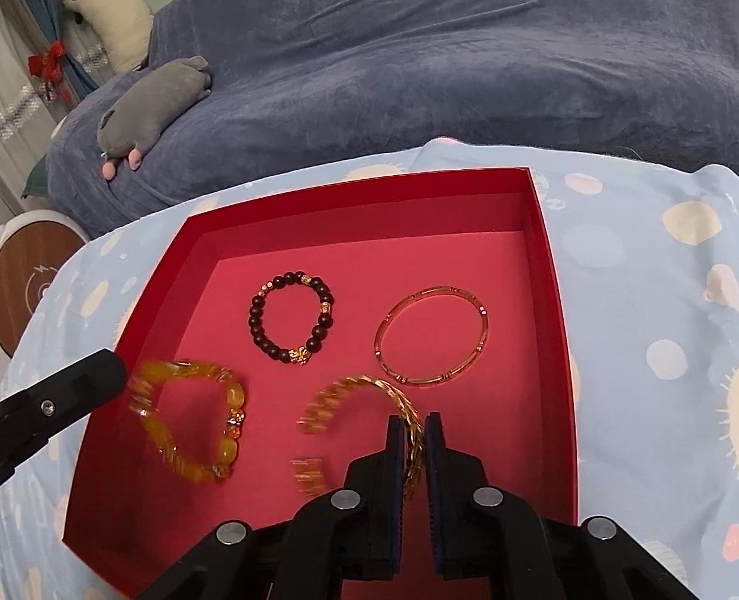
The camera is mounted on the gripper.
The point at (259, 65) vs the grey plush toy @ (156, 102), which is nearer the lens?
the grey plush toy @ (156, 102)
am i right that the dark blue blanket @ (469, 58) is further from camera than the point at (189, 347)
yep
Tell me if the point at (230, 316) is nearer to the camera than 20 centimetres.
nope
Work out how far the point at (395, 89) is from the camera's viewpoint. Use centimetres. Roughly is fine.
about 63 centimetres
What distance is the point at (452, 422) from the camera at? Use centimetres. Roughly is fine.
about 16 centimetres
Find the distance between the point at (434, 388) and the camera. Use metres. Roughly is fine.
about 0.17 metres
